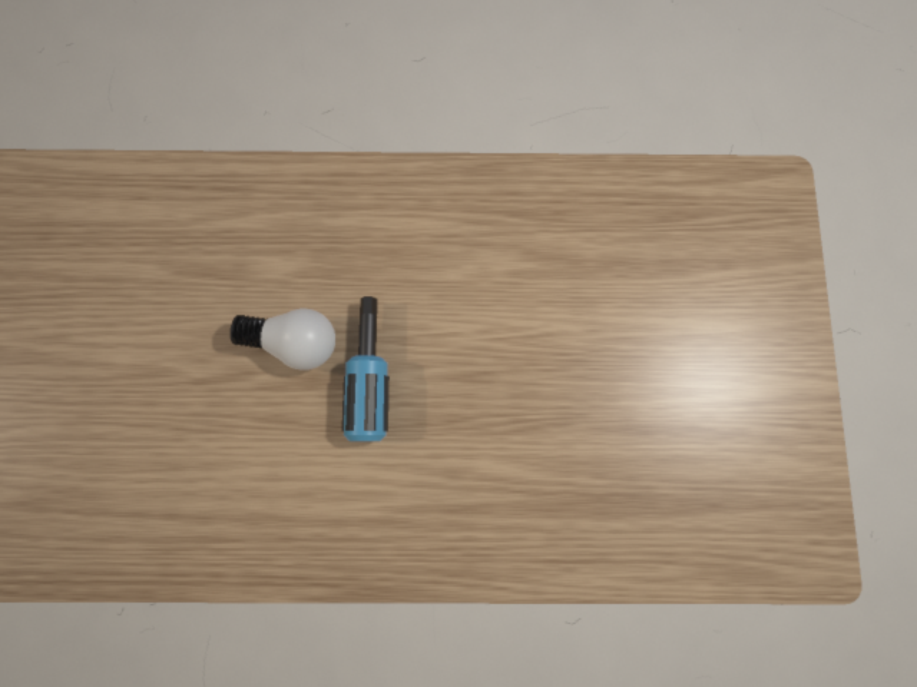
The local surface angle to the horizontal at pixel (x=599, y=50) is 0 degrees.
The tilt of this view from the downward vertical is 11 degrees.
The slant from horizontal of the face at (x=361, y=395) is 8 degrees.
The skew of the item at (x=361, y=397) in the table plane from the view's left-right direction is 90 degrees.
